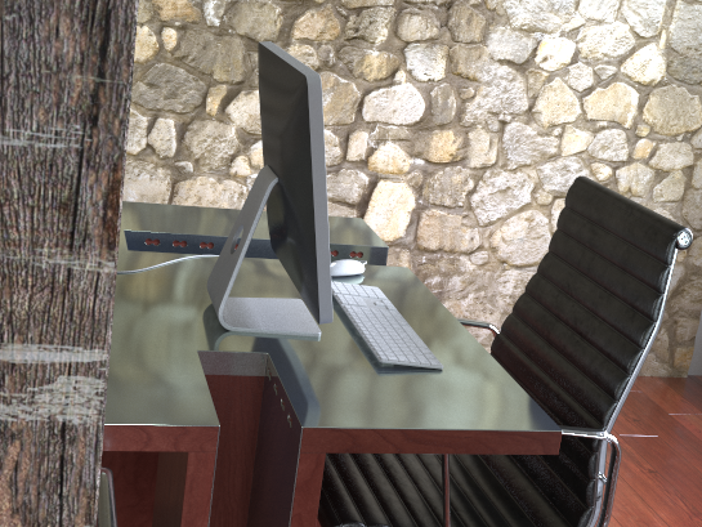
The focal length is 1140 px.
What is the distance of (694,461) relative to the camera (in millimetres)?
3584

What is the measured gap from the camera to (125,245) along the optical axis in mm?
2463

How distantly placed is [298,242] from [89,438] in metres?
1.17

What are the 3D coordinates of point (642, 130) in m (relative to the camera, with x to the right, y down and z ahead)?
(1.03, -0.47, 4.00)

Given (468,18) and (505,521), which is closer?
(505,521)

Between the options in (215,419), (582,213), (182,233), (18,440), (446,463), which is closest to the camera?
(18,440)

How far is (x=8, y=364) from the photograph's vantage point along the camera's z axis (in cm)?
75

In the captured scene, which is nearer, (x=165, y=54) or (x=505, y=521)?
(x=505, y=521)

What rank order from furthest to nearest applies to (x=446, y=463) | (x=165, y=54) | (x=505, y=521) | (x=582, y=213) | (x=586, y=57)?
(x=586, y=57), (x=165, y=54), (x=582, y=213), (x=505, y=521), (x=446, y=463)

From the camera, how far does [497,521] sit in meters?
2.11

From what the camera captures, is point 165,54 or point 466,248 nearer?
point 165,54

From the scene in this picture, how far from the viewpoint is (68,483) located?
0.78m

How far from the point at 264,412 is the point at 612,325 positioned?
67 cm

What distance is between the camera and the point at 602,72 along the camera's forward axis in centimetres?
391

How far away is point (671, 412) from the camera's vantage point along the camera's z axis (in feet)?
13.0

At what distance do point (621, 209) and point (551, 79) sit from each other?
1.78 meters

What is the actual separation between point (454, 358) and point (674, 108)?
2.30 metres

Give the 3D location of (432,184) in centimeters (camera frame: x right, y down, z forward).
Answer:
(28, -27, 388)

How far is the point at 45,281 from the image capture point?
736 mm

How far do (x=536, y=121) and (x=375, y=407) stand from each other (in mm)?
2312

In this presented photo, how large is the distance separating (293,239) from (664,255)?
656 mm

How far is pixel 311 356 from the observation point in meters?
1.96

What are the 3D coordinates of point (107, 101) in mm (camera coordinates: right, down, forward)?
(-150, -101, 711)
